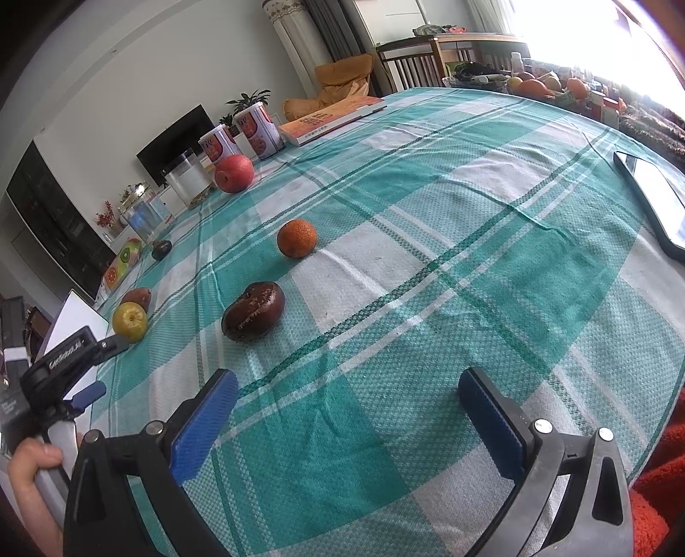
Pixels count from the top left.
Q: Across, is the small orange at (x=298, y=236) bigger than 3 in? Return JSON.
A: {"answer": false}
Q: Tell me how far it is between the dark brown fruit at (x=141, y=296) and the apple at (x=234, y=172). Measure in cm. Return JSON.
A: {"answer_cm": 23.4}
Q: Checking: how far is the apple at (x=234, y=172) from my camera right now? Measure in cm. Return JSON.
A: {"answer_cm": 35.9}
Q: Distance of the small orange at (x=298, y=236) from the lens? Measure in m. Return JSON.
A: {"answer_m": 0.195}
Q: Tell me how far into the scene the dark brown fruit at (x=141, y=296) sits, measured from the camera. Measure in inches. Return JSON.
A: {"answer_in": 10.0}
